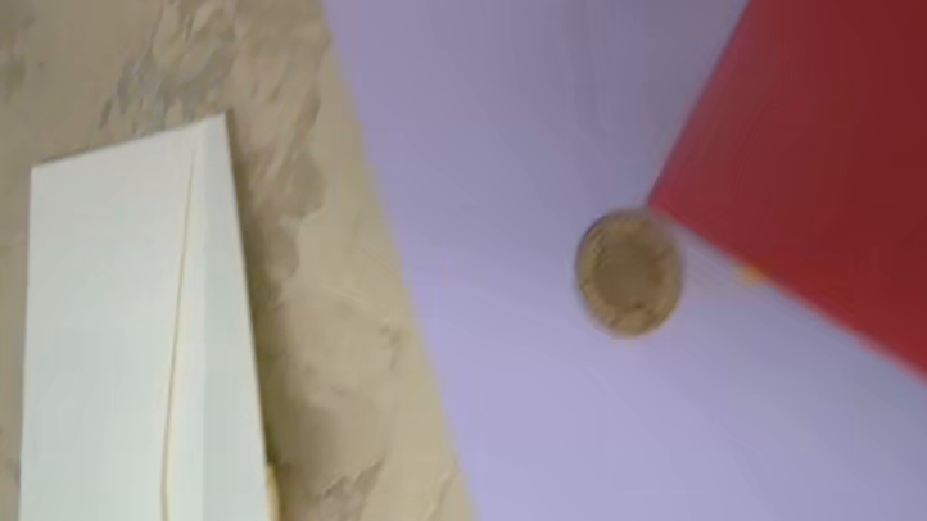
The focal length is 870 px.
Q: Please work out how wide the gold seal is. (Unit: cm) Reply in plain English.
A: Best guess: 2.3 centimeters.
